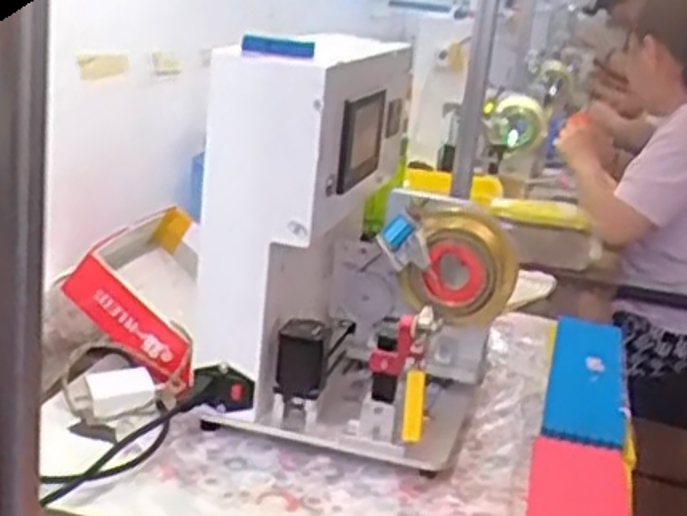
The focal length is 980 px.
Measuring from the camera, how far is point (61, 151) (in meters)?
1.289

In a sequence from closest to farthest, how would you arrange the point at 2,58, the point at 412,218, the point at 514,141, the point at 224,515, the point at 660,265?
the point at 224,515, the point at 412,218, the point at 2,58, the point at 660,265, the point at 514,141

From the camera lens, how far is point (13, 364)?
0.527ft

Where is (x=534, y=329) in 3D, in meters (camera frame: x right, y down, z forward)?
(0.242, 0.090, 1.235)

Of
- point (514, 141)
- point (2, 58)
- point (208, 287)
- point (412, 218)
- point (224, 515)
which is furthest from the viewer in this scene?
point (514, 141)

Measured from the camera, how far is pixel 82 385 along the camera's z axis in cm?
92.5

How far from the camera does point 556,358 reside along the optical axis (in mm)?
1134

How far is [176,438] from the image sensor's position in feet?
2.873

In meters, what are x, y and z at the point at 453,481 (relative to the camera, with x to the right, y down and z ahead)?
(0.097, 0.197, 0.860)

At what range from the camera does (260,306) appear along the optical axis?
860 millimetres

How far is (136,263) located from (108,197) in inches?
8.54

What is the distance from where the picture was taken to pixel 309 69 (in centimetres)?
79.8

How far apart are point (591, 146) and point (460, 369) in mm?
884

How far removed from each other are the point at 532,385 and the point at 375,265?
0.726 ft

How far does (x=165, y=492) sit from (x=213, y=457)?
72 mm

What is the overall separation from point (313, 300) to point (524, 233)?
59.2cm

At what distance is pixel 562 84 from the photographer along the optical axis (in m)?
2.856

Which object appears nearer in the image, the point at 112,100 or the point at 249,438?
the point at 249,438

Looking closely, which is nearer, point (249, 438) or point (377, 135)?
point (249, 438)

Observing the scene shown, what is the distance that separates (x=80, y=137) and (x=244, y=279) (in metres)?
0.528

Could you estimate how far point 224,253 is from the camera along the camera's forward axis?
0.855 meters

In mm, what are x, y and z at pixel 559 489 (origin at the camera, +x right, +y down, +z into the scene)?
(185, 198, 832)

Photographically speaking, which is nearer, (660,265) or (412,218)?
(412,218)
